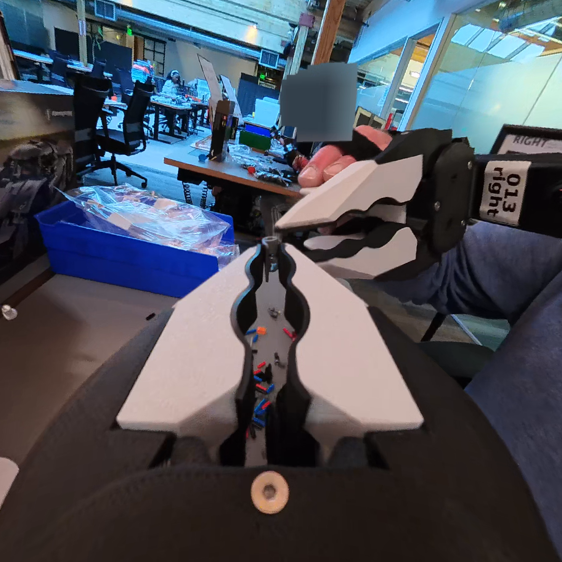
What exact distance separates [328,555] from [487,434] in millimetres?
40

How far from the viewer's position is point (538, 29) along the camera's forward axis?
7.958 feet

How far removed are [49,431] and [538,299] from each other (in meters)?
0.458

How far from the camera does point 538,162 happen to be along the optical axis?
0.594 ft

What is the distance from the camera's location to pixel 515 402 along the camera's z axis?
1.122 ft

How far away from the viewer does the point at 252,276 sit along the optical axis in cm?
11.0

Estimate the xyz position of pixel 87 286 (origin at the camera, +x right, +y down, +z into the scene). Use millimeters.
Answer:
(-322, 8, 499)

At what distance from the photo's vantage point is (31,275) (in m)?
0.486

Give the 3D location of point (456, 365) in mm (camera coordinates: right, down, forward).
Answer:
(302, 145, 543)

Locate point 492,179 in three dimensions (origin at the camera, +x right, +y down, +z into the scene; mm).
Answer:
(140, -68, 209)

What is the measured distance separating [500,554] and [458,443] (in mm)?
18

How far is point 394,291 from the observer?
1.492ft

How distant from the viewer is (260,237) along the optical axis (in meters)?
2.925

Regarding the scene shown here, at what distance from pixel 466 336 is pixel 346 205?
2468 mm

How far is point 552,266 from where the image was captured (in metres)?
0.354

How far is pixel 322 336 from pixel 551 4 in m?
3.740

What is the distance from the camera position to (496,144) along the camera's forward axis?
0.974 m

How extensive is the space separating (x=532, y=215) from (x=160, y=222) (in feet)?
1.643
